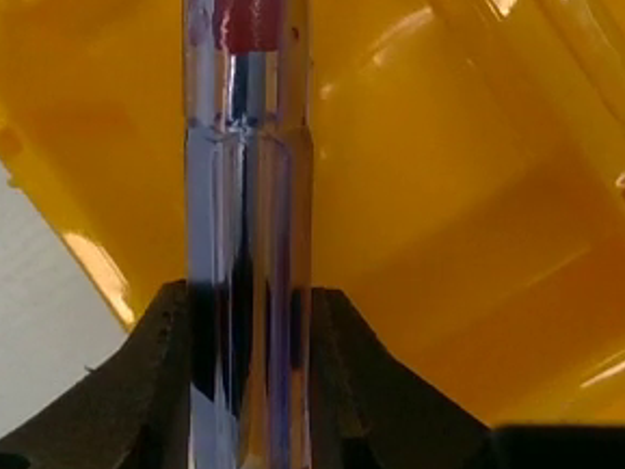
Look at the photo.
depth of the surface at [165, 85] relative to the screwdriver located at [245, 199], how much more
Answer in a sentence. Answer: Depth-wise, the surface at [165, 85] exceeds the screwdriver located at [245, 199] by 13.4 cm.
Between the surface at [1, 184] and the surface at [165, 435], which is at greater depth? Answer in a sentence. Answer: Comparing how far the surface at [1, 184] and the surface at [165, 435] are from the camera, the farther is the surface at [1, 184].
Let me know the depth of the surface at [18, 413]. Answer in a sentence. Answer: The surface at [18, 413] has a depth from the camera of 29.0 cm.
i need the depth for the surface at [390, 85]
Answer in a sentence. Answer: Measured from the camera, the surface at [390, 85] is 26.0 cm away.
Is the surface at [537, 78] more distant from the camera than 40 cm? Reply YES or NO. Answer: NO
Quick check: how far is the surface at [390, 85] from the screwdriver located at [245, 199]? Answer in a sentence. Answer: The 3D distance between the surface at [390, 85] and the screwdriver located at [245, 199] comes to 14.1 cm.
